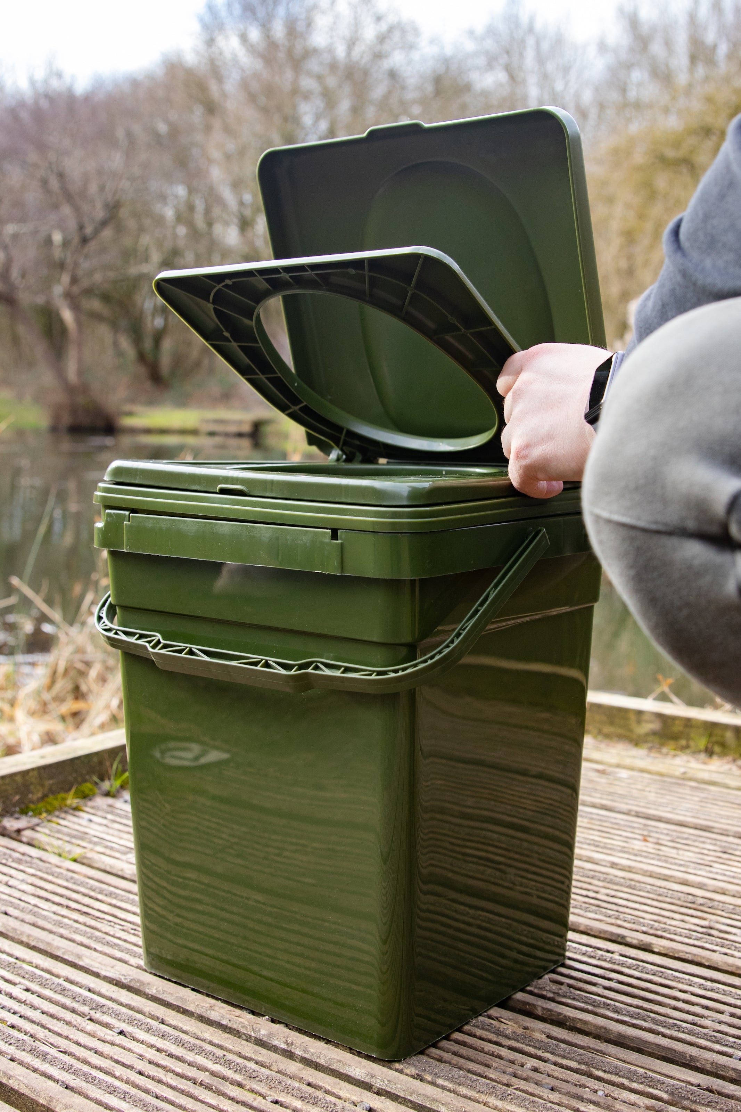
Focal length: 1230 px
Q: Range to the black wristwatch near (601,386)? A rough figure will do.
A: The z-distance from the camera to the black wristwatch near (601,386) is 0.80 metres.
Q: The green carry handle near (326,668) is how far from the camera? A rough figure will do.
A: The green carry handle near (326,668) has a depth from the camera of 0.83 metres.
